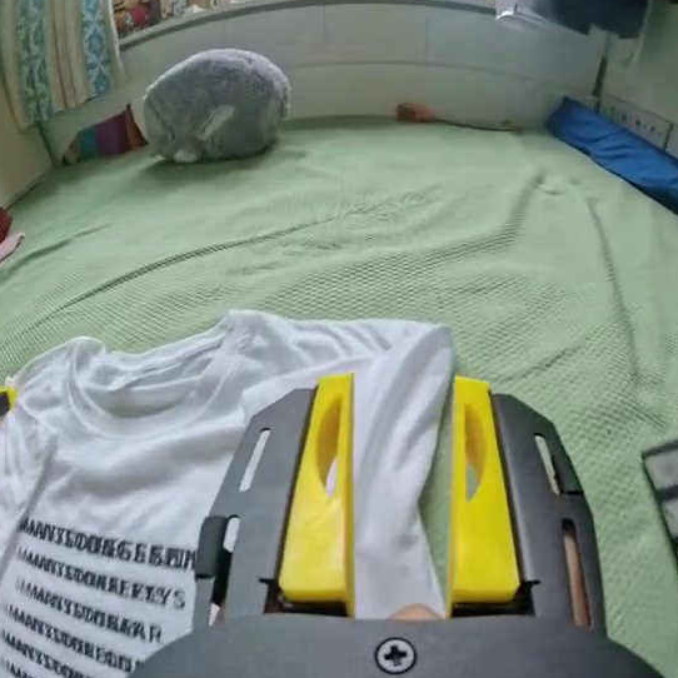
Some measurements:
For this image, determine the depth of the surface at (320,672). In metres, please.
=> It's 0.037 metres away.
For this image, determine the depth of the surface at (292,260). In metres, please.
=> It's 0.452 metres away.
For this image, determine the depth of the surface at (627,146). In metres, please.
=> It's 0.698 metres away.
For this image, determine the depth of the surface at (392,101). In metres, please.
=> It's 1.122 metres away.
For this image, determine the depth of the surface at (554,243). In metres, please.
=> It's 0.439 metres away.
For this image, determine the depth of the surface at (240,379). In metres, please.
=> It's 0.300 metres away.
